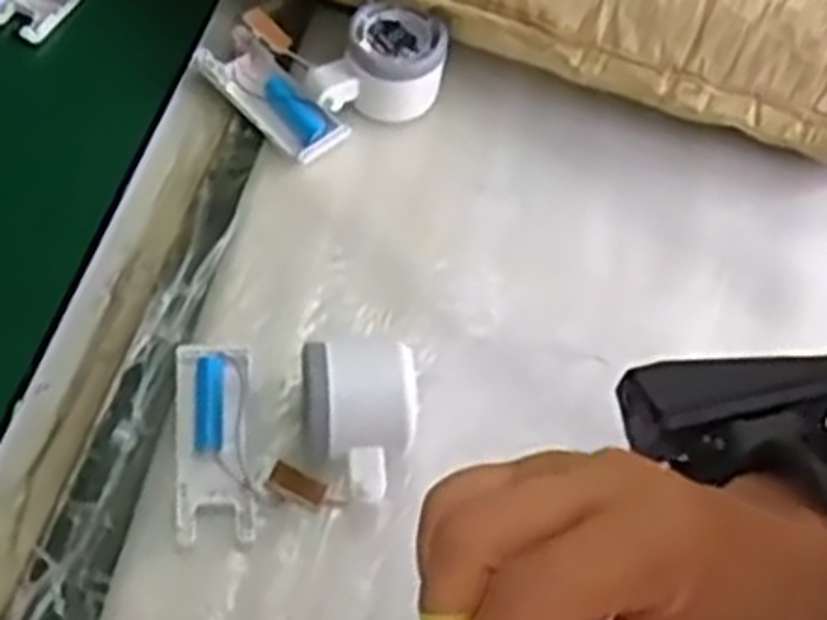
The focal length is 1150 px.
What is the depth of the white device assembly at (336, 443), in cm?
58.1
